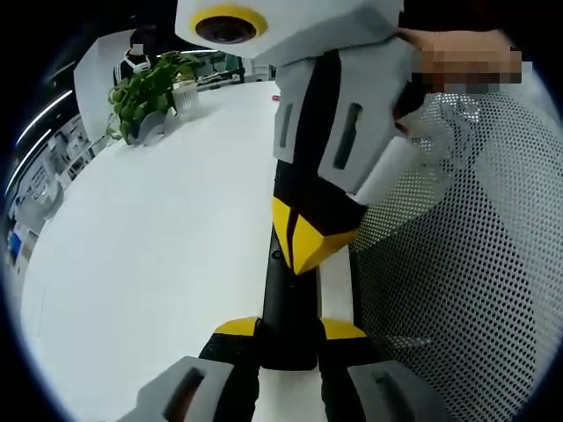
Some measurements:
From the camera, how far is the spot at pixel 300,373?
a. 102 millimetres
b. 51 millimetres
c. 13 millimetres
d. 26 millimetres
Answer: a
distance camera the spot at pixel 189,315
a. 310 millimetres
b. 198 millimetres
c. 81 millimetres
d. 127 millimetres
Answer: d
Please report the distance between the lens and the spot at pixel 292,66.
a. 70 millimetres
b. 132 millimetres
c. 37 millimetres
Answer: a
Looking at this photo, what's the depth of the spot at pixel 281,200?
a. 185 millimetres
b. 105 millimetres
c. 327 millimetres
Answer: b
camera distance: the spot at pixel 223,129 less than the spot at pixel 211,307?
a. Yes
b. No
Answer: b
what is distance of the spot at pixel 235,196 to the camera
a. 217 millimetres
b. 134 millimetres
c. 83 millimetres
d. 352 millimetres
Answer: a
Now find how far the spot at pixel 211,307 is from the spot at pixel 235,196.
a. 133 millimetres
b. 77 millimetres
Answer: a
